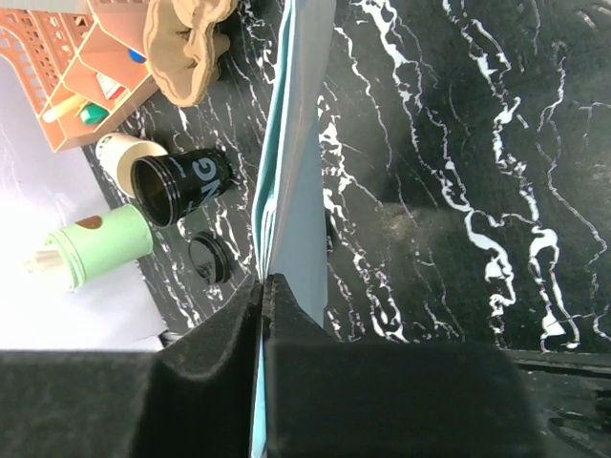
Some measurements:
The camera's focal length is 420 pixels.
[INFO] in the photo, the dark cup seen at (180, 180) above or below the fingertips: Above
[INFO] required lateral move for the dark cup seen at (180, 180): Left
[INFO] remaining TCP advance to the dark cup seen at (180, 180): 27 cm
